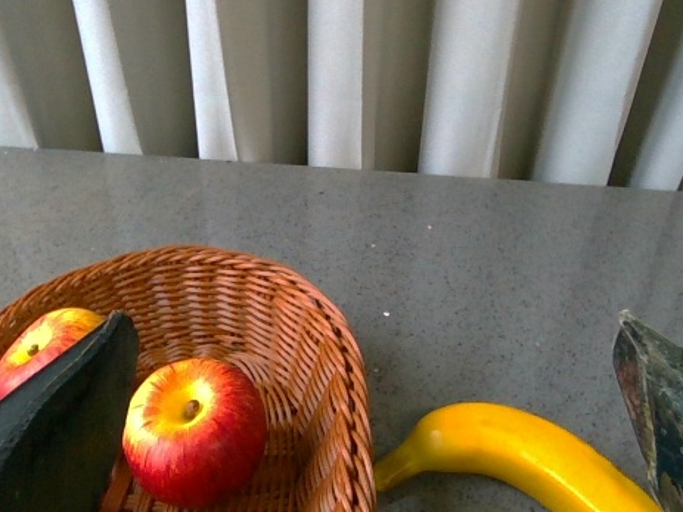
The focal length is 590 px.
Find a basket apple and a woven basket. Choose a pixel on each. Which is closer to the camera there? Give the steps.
Basket apple: pixel (193, 438), depth ≈ 27.4 cm
Woven basket: pixel (196, 301), depth ≈ 41.4 cm
Comparison: 27.4 < 41.4
Closer: basket apple
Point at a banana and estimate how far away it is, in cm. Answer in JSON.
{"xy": [499, 441], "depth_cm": 33.0}
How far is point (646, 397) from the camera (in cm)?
8.9
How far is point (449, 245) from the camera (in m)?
0.548
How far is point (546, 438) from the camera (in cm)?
32.6
